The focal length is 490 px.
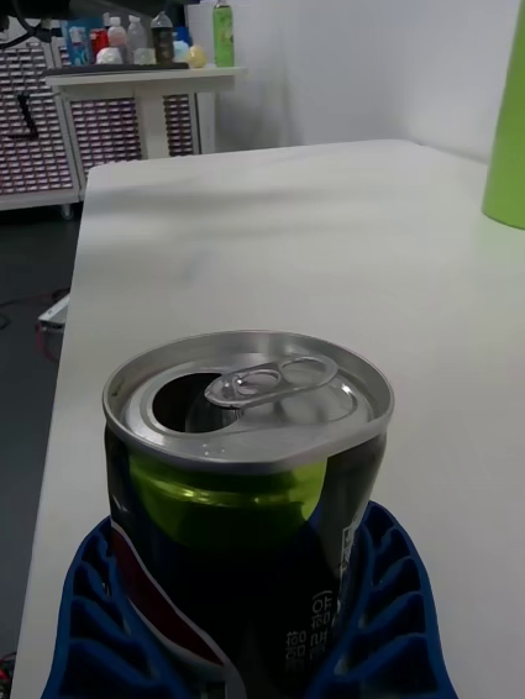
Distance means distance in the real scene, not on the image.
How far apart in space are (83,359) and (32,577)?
0.151 meters

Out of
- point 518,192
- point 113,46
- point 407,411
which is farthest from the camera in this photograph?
point 113,46

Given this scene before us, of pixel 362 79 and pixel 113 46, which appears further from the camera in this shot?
pixel 113 46

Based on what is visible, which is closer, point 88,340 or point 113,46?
point 88,340

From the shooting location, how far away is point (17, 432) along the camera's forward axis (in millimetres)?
1484

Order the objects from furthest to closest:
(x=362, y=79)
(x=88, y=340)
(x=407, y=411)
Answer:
(x=362, y=79) > (x=88, y=340) > (x=407, y=411)

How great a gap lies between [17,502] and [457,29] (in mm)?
1405

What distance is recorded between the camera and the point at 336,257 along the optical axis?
444 millimetres

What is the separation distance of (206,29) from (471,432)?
302.0 centimetres

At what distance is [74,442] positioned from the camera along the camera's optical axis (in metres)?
0.239

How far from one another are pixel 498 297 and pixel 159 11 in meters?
0.410

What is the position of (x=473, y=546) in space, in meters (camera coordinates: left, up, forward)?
(-0.081, -0.076, 0.188)

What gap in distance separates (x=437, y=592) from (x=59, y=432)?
18.6 centimetres

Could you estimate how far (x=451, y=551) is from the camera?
186 millimetres

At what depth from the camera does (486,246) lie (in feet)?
1.511

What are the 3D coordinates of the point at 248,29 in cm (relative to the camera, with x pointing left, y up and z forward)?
(5.3, 125.1, 186.5)

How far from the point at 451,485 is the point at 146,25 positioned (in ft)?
5.945

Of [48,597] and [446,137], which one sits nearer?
[48,597]

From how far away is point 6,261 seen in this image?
272.2 cm

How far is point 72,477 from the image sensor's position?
219 millimetres

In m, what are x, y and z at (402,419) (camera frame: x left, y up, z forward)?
(-0.071, -0.036, 0.252)

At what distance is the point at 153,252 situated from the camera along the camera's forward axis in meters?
0.463

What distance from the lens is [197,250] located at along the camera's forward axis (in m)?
0.467
